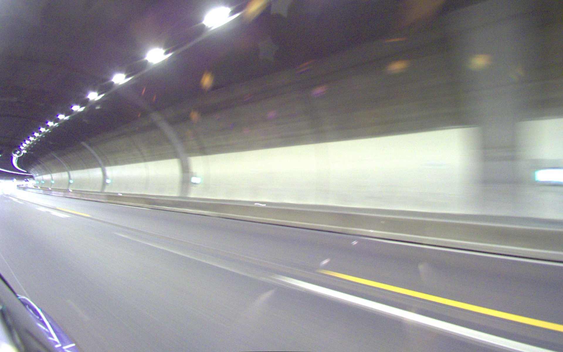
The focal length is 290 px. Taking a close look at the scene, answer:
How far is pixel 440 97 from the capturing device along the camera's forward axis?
1035 centimetres

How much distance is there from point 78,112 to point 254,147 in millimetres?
19361

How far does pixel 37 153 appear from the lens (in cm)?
5611

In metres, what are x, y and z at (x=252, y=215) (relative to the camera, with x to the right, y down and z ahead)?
(-0.84, 1.32, 9.84)

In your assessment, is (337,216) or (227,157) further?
(227,157)

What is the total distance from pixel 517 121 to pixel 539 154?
3.74 ft

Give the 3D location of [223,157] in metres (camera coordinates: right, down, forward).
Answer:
(-3.61, -1.13, 19.56)

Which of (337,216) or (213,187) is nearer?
(337,216)

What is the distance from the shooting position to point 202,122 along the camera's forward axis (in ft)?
62.0

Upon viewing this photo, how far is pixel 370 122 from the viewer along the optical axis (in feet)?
40.4

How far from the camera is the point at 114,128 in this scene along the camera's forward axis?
26.5 m

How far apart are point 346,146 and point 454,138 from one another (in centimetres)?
428

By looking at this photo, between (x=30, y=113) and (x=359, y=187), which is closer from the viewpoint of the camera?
(x=359, y=187)

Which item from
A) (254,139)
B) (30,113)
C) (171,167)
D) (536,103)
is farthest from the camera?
(30,113)

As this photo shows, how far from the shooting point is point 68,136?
115 ft

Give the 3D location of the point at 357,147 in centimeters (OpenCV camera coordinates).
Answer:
(358, -119, 1304)

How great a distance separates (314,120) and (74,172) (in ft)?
159

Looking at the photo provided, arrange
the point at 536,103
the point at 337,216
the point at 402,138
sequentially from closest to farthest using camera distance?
the point at 337,216, the point at 536,103, the point at 402,138

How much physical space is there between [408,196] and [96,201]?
1929 centimetres

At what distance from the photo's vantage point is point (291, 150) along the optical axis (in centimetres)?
1553

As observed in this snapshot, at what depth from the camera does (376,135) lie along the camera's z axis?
12.3 metres

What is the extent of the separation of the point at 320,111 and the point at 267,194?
5638 millimetres

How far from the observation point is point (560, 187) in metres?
8.73
